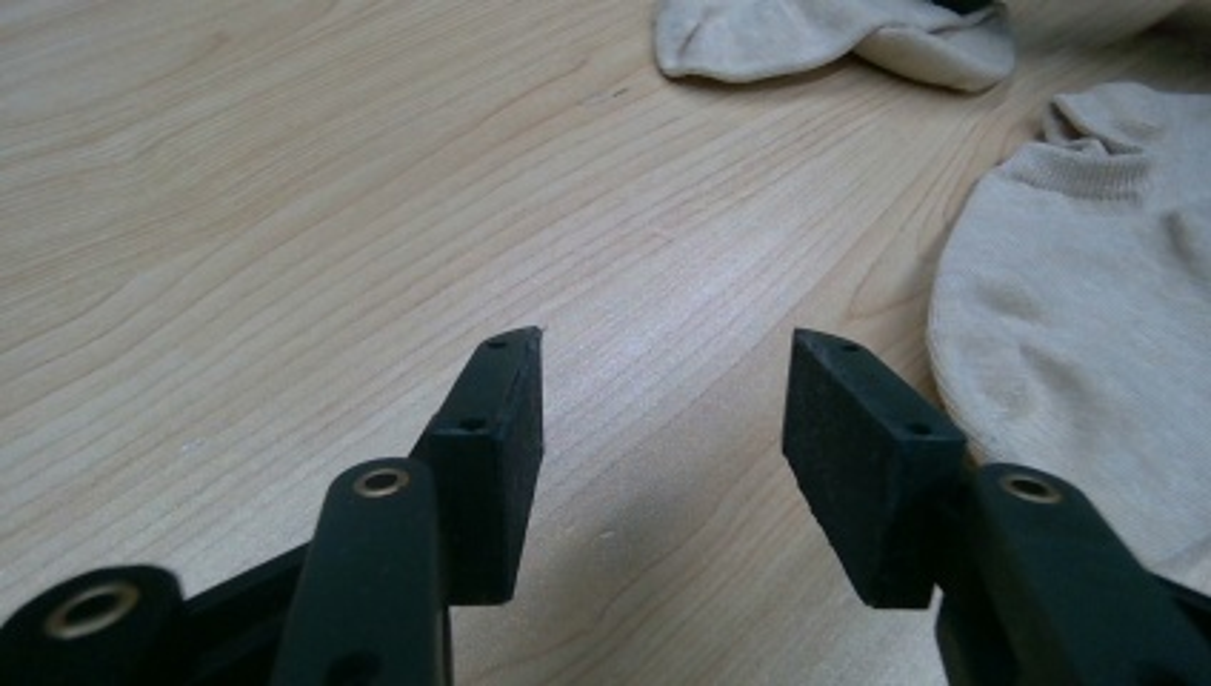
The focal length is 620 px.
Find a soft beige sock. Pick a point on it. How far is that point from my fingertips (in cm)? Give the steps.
Where the fingertips would meet: pixel (658, 384), depth ≈ 11.4 cm
Soft beige sock: pixel (724, 38), depth ≈ 22.5 cm
Forward = object depth − fingertip depth = 22.5 − 11.4 = 11.1 cm
Right of the fingertips ≈ 3.3 cm
Down from the fingertips ≈ -11.8 cm
Total distance = √(forward² + right² + down²) = √(11.1² + 3.3² + (-11.8)²) = 16.5 cm
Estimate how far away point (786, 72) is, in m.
0.214
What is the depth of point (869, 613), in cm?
12.3
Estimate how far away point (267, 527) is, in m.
0.129
